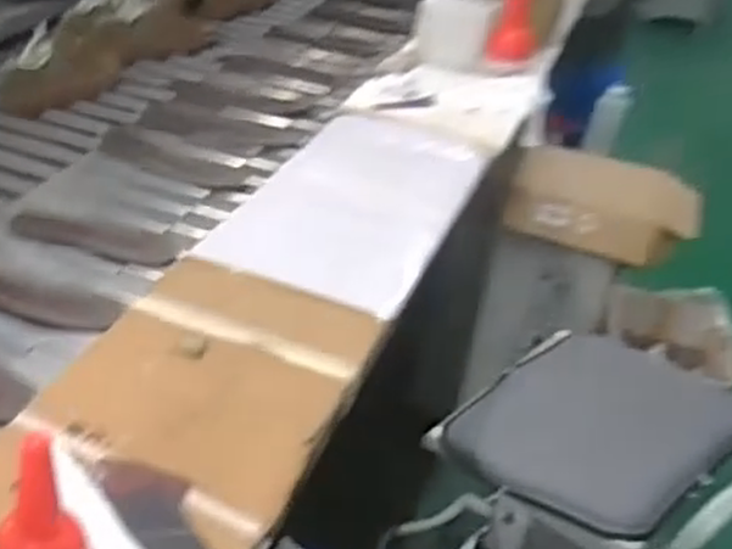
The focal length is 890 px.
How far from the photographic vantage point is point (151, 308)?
90.6cm

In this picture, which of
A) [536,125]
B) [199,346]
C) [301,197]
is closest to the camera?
[199,346]

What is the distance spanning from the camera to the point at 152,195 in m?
1.221

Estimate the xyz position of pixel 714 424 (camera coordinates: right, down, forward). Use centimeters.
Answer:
(50.3, 23.5, 153.1)

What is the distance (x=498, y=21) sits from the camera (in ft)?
5.407

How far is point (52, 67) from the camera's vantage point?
1.446m

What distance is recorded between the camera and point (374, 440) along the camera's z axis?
1883 mm

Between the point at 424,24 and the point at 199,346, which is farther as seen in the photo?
the point at 424,24

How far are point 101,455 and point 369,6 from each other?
1717 millimetres

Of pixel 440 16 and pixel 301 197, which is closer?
pixel 301 197

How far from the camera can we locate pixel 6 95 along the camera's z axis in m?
1.409

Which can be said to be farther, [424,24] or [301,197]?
[424,24]

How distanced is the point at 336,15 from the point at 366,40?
108mm

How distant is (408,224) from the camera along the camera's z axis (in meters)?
1.150

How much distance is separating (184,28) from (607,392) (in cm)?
98.6

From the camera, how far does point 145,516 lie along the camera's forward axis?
67.7cm

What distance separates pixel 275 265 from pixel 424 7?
0.774 meters

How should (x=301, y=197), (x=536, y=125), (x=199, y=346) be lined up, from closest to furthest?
(x=199, y=346) → (x=301, y=197) → (x=536, y=125)

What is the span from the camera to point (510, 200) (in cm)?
169.2

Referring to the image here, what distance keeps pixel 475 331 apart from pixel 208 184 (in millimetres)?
750

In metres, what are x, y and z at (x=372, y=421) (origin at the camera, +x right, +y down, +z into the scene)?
(0.001, 0.304, 1.881)

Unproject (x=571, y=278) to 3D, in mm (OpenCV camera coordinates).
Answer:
(343, 14, 1762)

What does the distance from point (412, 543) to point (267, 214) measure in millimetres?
745
